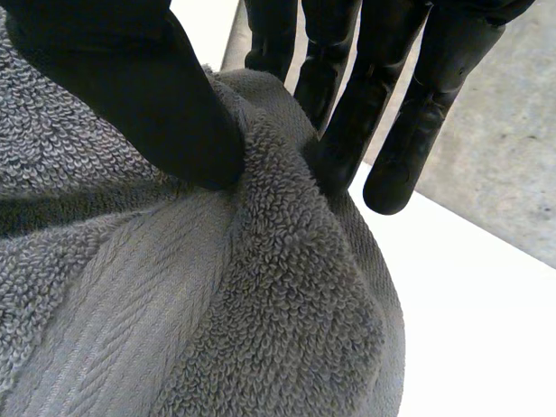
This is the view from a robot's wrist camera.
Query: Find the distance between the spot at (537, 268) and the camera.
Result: 21.8 in
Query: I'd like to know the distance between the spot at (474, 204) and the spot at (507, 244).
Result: 3.3 in
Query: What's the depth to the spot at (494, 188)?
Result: 23.9 in
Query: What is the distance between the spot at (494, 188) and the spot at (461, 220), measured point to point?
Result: 3.0 in
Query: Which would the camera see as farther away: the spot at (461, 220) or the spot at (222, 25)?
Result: the spot at (222, 25)
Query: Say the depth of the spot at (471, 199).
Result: 24.8 in
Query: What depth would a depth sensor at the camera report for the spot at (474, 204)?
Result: 24.8 in
